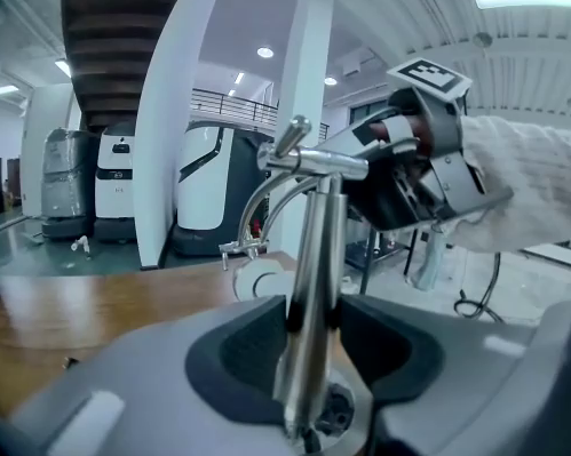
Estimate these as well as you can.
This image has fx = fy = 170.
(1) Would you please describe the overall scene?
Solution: This is a bright indoor space with white columns, ceiling lights and a wooden tabletop on the left. Large machines with pale and dark panels stand in the background, near the underside of a staircase. On the right, an arm in a white sleeve extends into view with a dark device.
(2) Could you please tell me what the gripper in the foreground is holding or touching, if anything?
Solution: A shiny silver metal post.
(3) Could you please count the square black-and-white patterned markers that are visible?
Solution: One marker.
(4) checking depth order, the spot at pixel 203,201 or the spot at pixel 391,278 nearer the camera?
Solution: Should be the spot at pixel 203,201.
(5) Do you think the spot at pixel 152,264 or the spot @ 315,250 is closer to the camera?
Solution: I'd say the spot @ 315,250.
(6) Please compare the spot at pixel 331,50 and the spot at pixel 366,96 and say which is nearer to the camera.
Solution: Should be the spot at pixel 331,50.
